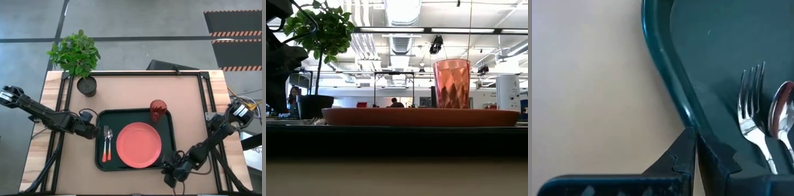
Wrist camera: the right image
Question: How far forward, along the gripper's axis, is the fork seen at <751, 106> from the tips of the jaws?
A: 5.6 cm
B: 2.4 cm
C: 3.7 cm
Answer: A

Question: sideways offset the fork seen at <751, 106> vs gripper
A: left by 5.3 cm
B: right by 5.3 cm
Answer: B

